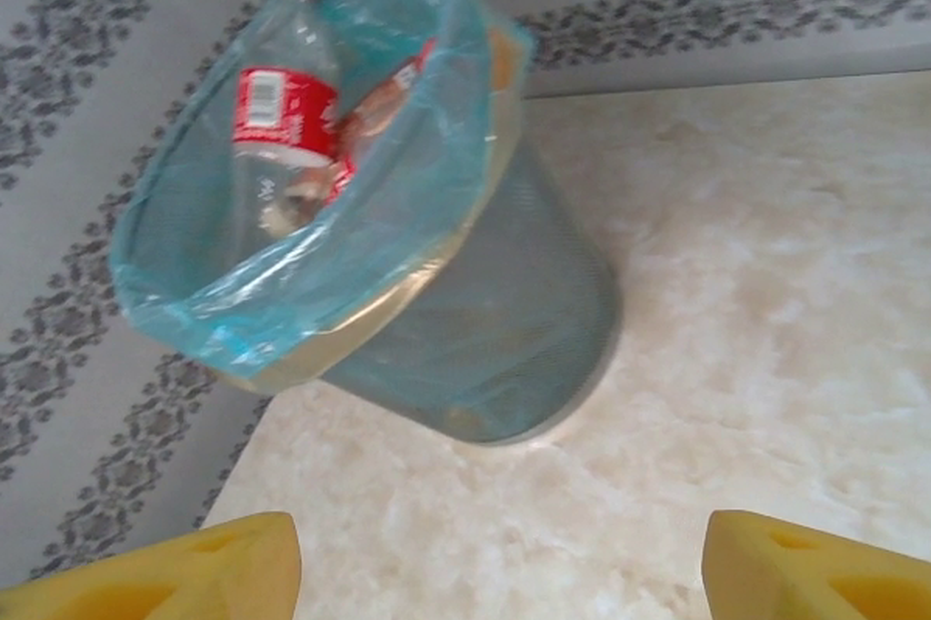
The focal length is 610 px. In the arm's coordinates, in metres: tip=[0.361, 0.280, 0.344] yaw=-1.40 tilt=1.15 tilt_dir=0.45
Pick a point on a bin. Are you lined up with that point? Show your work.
Bin: at (482, 344)
Spot straight below the gripper: below the picture
Offset right in the picture ~ -0.135 m
Offset up in the picture ~ 0.188 m
Picture right, in the arm's axes = (cos(yaw), sin(yaw)) = (cos(-1.40), sin(-1.40)) = (0.170, -0.985)
Picture up, in the arm's axes = (-sin(yaw), cos(yaw)) = (0.985, 0.170)
Move = offset right * picture right + offset up * picture up = -0.135 * (0.170, -0.985) + 0.188 * (0.985, 0.170) = (0.162, 0.165) m
Target = tip + move = (0.361, 0.280) + (0.162, 0.165) = (0.523, 0.445) m
Length of the move = sqrt(0.162**2 + 0.165**2) = 0.231 m
Lined up (within 0.02 m)? 0.231 >= 0.02, so no
